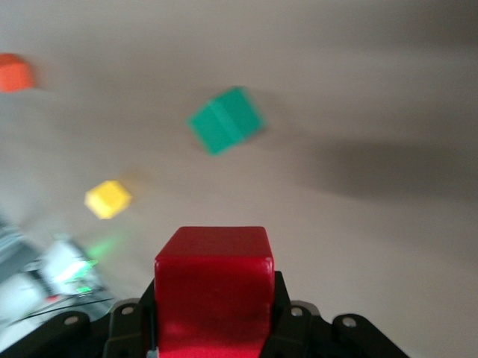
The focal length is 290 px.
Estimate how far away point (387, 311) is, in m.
0.355
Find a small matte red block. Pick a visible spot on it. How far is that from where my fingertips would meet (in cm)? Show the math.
Where the fingertips would meet: at (222, 285), depth ~ 16.4 cm
Small matte red block: at (214, 271), depth ~ 12.0 cm
Forward = object depth - fingertip depth = 12.0 - 16.4 = -4.4 cm
Right of the fingertips ~ 0.0 cm
Down from the fingertips ~ -2.2 cm
Straight-line distance = sqrt(forward**2 + right**2 + down**2) = sqrt((-4.4)**2 + 0.0**2 + (-2.2)**2) = 4.9 cm
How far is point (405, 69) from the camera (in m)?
0.219
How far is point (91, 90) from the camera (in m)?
0.460
